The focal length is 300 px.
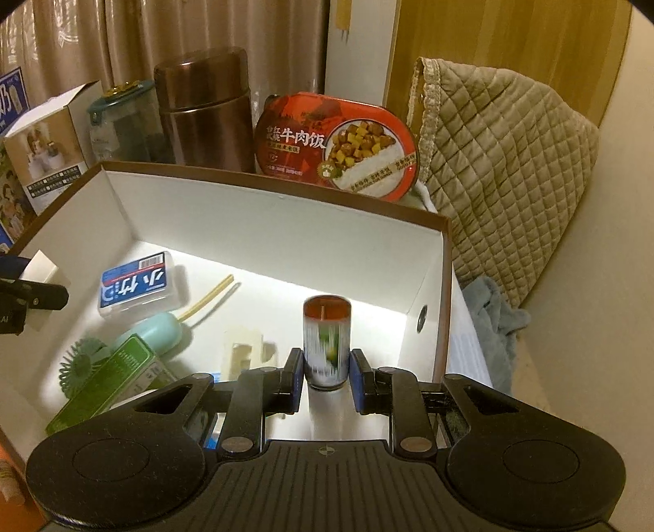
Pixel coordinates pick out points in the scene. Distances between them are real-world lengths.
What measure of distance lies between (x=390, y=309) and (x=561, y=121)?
1.510 ft

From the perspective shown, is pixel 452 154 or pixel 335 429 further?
pixel 452 154

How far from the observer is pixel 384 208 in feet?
0.663

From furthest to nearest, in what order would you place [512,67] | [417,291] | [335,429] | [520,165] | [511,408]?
[520,165] > [512,67] > [417,291] > [335,429] > [511,408]

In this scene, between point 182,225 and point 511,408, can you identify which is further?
point 182,225

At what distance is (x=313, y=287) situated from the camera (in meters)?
0.291

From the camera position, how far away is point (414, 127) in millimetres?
399

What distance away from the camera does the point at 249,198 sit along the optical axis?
8.94 inches

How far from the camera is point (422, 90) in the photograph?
35.3cm

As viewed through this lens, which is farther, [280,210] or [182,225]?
[182,225]

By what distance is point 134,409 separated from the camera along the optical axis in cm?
6.3

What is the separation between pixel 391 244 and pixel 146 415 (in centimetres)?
19.3

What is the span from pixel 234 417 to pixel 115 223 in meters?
0.333

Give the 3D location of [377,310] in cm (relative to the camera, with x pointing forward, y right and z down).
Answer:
(28.2, 4.7, 2.5)

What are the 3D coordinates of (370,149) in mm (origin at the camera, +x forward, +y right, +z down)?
(324, 51, -153)

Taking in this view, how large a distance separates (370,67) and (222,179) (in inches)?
16.14

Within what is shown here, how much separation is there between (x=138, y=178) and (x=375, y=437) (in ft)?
1.024

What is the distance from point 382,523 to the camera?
0.037 metres

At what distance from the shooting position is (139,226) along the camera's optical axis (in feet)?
1.000

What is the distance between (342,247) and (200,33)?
1.197 metres

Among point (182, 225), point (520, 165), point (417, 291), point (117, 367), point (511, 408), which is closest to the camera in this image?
point (511, 408)

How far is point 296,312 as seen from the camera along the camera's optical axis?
0.916 feet

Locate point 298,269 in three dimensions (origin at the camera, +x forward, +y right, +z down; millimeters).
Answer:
(277, -25, -13)
